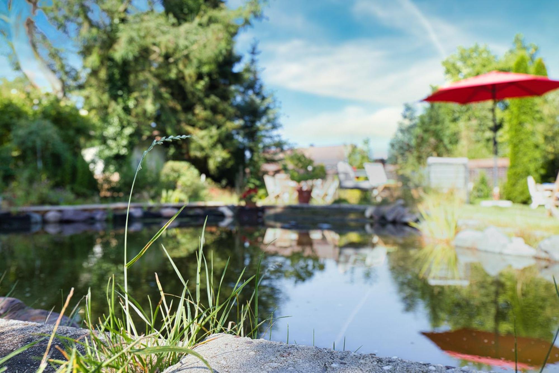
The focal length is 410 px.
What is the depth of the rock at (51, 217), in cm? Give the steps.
Endpoints: (43, 216), (61, 216)
Physical span: about 36.6 cm
Span in pixels = 61 - 43 = 18 px
Depth = focal length * physical span / span in pixels = 410 * 36.6 / 18 = 833.7 cm
